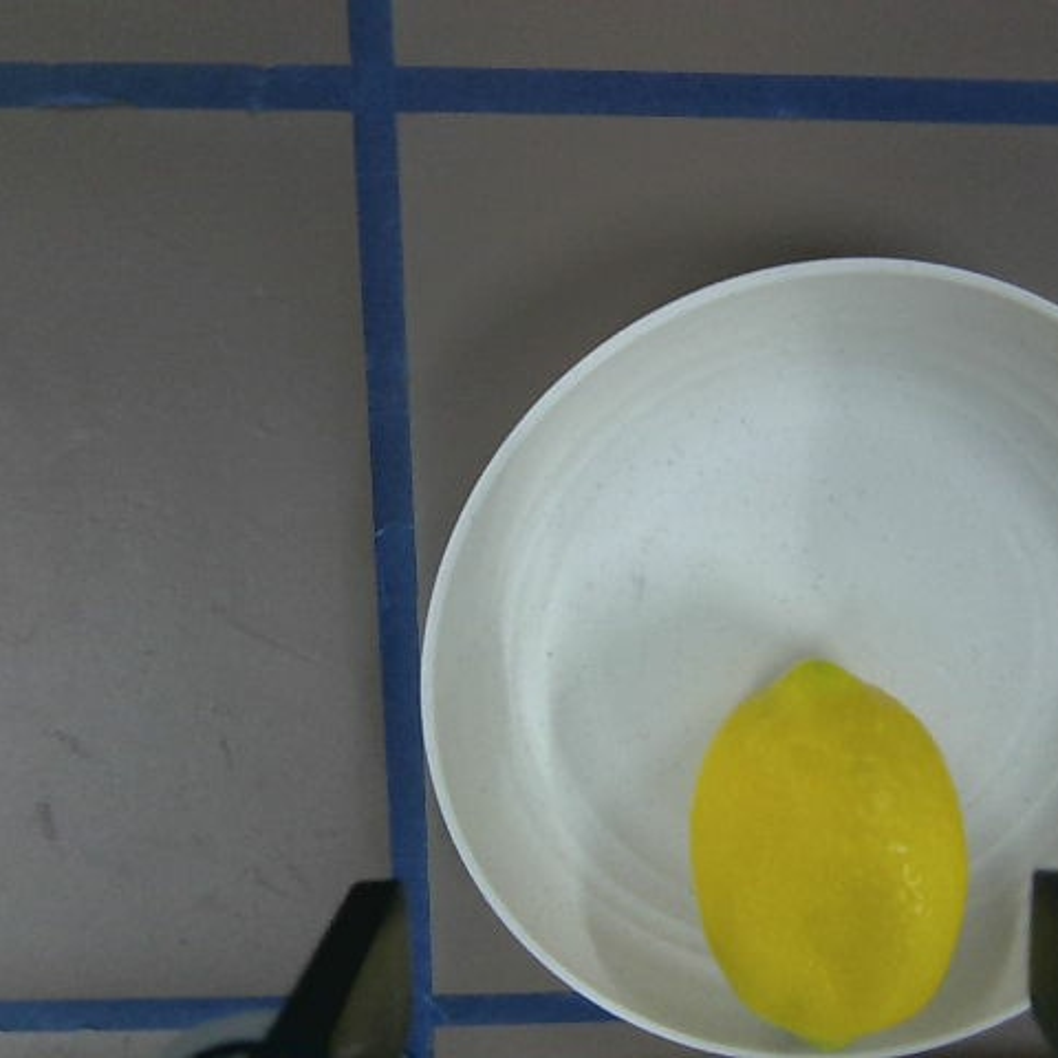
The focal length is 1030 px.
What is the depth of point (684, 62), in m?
0.23
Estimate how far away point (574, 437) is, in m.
0.24
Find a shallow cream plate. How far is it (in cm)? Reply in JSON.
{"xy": [589, 552], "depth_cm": 25.4}
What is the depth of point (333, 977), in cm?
11.9
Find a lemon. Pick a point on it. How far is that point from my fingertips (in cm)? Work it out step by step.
Where the fingertips would meet: pixel (712, 898), depth ≈ 16.0 cm
Lemon: pixel (832, 854), depth ≈ 21.3 cm
Forward = object depth - fingertip depth = 21.3 - 16.0 = 5.3 cm
Right of the fingertips ≈ 2.9 cm
Down from the fingertips ≈ 1.0 cm
Total distance = √(forward² + right² + down²) = √(5.3² + 2.9² + 1.0²) = 6.1 cm
